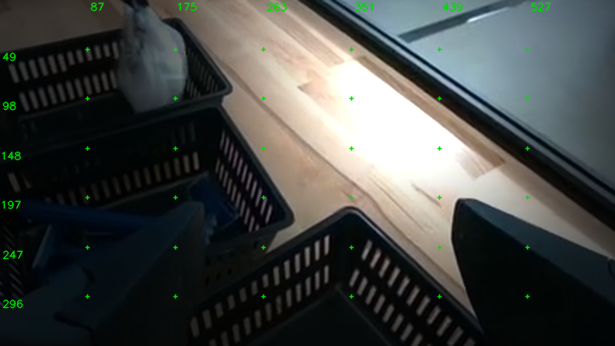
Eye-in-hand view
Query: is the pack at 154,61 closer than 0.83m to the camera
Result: Yes
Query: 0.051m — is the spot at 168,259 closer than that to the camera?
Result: No
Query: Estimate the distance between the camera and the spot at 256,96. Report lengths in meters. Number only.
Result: 0.425
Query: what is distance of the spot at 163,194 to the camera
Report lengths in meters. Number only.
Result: 0.336
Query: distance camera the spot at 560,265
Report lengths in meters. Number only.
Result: 0.075
